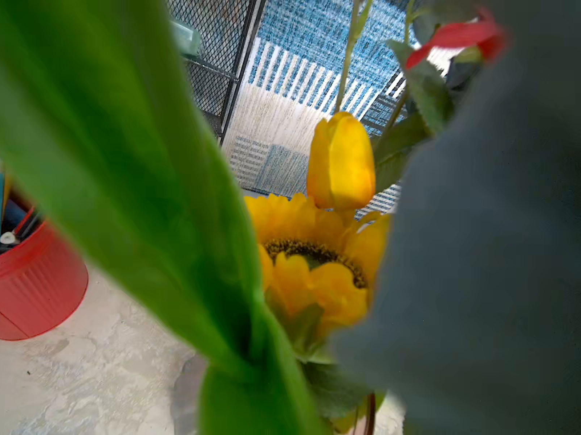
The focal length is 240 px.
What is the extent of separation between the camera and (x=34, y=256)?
6.67 inches

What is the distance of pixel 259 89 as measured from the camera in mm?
375

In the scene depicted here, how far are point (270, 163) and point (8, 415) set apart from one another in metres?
0.45

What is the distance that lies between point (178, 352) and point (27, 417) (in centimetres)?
14.0

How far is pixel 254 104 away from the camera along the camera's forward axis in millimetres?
392

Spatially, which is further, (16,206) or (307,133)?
(307,133)

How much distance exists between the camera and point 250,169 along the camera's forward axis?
0.48 meters

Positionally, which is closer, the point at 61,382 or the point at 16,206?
the point at 16,206

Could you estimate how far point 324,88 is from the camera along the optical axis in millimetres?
390

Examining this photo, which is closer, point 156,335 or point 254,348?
point 254,348

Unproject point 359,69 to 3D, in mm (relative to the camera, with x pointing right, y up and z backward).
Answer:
(101, 210, -377)

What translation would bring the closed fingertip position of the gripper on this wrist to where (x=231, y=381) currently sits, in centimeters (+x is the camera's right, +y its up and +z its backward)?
(-0.5, 0.4, 2.6)

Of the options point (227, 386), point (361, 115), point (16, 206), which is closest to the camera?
point (227, 386)

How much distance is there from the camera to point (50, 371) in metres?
0.23

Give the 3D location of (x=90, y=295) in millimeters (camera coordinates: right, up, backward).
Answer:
(-250, -92, -278)

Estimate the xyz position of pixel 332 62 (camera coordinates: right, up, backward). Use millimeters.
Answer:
(59, 214, -363)

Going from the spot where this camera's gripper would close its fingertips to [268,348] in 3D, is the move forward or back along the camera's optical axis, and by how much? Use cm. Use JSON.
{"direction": "back", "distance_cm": 2.4}

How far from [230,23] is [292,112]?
0.15 m

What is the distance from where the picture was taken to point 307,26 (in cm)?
32.3

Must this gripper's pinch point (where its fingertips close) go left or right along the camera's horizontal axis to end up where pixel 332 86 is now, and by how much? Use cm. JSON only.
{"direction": "right", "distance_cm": 7.6}

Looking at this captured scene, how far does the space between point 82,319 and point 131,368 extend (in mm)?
80

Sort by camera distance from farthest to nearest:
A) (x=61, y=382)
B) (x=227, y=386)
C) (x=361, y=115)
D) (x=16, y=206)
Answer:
(x=361, y=115)
(x=61, y=382)
(x=16, y=206)
(x=227, y=386)

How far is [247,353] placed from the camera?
77 millimetres

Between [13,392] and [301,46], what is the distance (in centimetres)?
49.6

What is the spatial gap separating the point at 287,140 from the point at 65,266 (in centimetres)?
36.5

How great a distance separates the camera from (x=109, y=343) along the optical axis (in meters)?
0.26

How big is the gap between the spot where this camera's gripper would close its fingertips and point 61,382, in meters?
0.28
